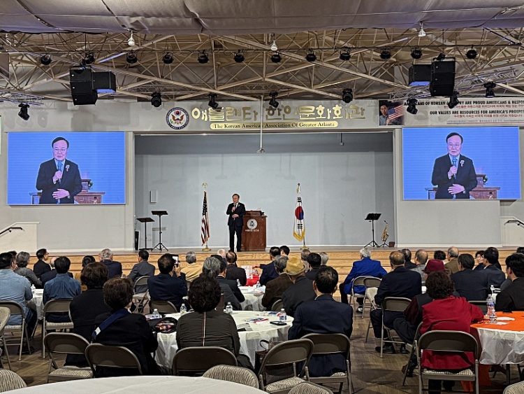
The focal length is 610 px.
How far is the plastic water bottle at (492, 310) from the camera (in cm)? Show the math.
Endpoints: (488, 294), (492, 323)
True size ~ 26.8 cm
Size in the image = sqrt((492 - 488)**2 + (323 - 294)**2) = 29 px
Distance from the camera = focal length * true size / size in the image = 610 * 26.8 / 29 = 563.7 cm
